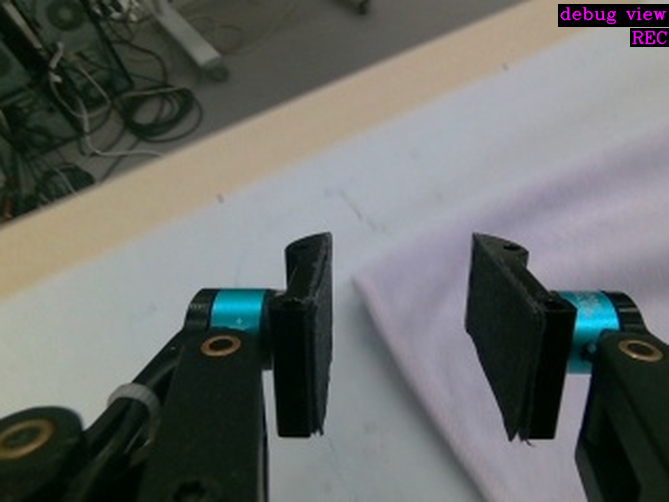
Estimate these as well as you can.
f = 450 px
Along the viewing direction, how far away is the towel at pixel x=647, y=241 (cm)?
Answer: 20.2 centimeters from the camera.
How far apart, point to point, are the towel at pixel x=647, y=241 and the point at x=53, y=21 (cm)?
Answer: Roughly 147.7 centimeters in a straight line.
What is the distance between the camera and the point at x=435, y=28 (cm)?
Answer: 140.4 centimeters or so.
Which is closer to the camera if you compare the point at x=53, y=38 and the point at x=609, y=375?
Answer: Going with the point at x=609, y=375.
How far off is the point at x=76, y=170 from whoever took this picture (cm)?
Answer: The point at x=76, y=170 sits about 120.0 centimeters away.
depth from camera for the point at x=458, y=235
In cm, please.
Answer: 21.7 centimeters.
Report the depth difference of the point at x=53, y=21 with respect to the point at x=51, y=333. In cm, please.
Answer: It's 100.6 centimeters deeper.
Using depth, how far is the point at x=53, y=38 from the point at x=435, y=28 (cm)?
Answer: roughly 109.0 centimeters
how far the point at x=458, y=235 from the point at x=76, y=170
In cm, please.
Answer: It comes to 124.1 centimeters.
